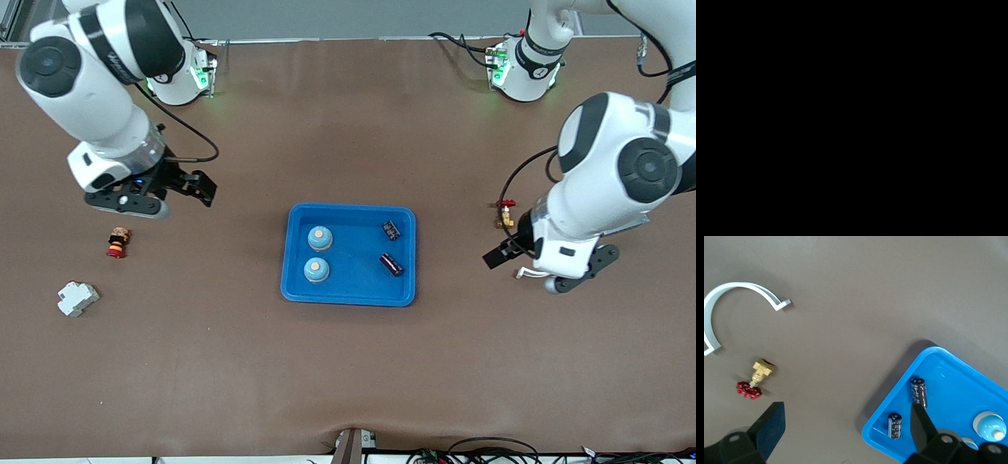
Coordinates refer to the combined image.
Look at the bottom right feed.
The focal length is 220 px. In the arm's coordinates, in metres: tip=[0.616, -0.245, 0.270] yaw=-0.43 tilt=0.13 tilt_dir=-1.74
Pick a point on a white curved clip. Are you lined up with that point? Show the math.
White curved clip: pixel (710, 302)
Going straight down, the gripper lands at: (851, 335)
Error right in the image ≈ -0.263 m
Error up in the image ≈ 0.075 m
Image right, in the arm's axes = (cos(yaw), sin(yaw)) = (cos(-0.43), sin(-0.43)) = (0.909, -0.417)
Image up, in the arm's axes = (-sin(yaw), cos(yaw)) = (0.417, 0.909)
Move = error right · image right + error up · image up = -0.263 · (0.909, -0.417) + 0.075 · (0.417, 0.909) = (-0.208, 0.178) m
New position = tip + move = (0.616, -0.245) + (-0.208, 0.178) = (0.408, -0.067) m
Length of the move = √((-0.208)² + 0.178²) = 0.274 m
Lined up (within 0.02 m)? 0.274 ≥ 0.02, so no
